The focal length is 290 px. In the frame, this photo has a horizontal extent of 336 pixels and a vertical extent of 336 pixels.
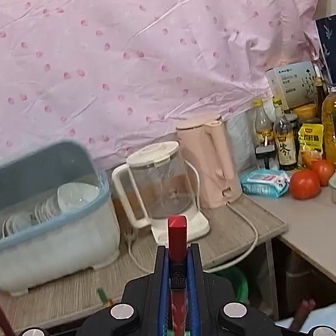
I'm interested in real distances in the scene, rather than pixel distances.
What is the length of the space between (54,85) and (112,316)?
82.6 centimetres

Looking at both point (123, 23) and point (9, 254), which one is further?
point (123, 23)

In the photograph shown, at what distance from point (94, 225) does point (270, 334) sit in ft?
1.996

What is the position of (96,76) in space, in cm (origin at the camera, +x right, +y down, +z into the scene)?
(-21.2, -27.2, 80.9)

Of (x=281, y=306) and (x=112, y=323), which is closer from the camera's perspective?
(x=112, y=323)

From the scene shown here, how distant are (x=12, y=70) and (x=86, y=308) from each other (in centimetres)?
68.0

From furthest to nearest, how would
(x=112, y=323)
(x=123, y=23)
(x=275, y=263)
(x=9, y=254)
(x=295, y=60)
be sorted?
(x=295, y=60) → (x=275, y=263) → (x=123, y=23) → (x=9, y=254) → (x=112, y=323)

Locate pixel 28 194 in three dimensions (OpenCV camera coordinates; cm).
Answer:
(-41.8, 7.5, 79.2)

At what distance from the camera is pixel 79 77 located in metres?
0.794

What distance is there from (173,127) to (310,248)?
55.4cm

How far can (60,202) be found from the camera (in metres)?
0.737

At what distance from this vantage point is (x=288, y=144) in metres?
0.917

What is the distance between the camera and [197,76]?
89.5 cm

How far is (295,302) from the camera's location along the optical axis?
82.1cm

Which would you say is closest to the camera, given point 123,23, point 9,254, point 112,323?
point 112,323

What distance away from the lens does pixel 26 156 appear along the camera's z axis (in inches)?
27.05

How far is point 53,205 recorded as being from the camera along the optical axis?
77.5 centimetres

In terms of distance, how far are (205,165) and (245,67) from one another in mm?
453

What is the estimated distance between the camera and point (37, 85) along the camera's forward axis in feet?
2.515

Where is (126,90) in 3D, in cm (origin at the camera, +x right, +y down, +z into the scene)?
(-12.5, -23.3, 84.8)

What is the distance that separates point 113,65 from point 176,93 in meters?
0.216

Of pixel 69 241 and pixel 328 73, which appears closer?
pixel 69 241

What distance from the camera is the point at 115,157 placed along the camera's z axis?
0.887 m
